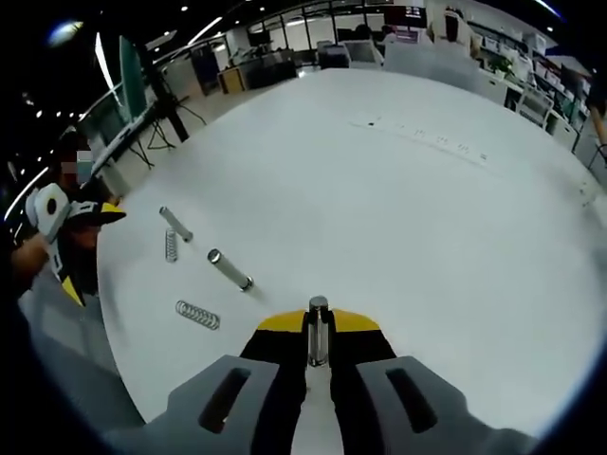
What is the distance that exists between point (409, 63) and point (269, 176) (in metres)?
0.909

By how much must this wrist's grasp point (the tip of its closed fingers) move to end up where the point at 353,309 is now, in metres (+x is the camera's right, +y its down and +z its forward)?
(0.030, 0.008, 0.026)

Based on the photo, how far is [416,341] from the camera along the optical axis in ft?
0.404

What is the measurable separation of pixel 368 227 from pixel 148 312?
28.3 cm

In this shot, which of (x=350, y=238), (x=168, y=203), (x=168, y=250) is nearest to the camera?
(x=350, y=238)

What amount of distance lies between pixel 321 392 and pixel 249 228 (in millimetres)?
183

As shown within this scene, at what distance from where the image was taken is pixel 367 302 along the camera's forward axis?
0.153 meters

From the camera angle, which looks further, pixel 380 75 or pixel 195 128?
pixel 195 128

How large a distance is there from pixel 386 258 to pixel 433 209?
0.086 metres

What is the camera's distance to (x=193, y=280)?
19.3 cm

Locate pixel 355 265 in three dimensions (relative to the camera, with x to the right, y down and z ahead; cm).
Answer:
(3.9, 3.7, 17.6)

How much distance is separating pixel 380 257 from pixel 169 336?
9.33 inches

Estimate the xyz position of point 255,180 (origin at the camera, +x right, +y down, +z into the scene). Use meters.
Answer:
(-0.081, -0.064, 0.280)

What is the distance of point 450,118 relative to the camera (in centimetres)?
33.4

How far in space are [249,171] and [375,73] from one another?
0.767 meters

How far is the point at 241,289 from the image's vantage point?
0.179m

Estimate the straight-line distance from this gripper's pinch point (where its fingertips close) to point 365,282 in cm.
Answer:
5.9

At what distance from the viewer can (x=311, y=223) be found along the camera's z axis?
0.214 metres

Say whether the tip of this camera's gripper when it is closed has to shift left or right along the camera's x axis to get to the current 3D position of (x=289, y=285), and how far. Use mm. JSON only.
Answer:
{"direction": "left", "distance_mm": 23}

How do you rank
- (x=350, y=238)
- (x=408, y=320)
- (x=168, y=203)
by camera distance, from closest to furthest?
(x=408, y=320)
(x=350, y=238)
(x=168, y=203)

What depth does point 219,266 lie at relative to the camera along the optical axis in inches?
5.64

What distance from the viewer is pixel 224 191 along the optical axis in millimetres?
281

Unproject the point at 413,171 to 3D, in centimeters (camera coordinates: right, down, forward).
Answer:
(13.6, -7.1, 23.9)

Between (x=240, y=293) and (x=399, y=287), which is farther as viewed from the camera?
(x=240, y=293)

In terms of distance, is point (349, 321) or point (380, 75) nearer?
point (349, 321)

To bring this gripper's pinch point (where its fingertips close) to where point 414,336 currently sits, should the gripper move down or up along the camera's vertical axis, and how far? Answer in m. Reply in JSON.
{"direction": "down", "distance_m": 0.027}

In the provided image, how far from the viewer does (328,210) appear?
22.0 centimetres
